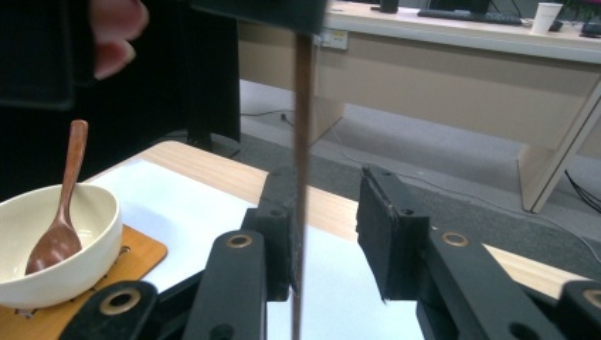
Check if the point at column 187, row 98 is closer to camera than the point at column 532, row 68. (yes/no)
no

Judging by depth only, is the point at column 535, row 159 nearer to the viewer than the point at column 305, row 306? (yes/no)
no

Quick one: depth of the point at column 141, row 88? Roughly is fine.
Roughly 1.3 meters.

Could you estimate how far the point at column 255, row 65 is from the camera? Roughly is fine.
That's 1.8 meters.

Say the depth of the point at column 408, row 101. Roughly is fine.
I'd say 1.5 meters.

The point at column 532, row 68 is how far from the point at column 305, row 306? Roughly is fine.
Approximately 1.4 meters.

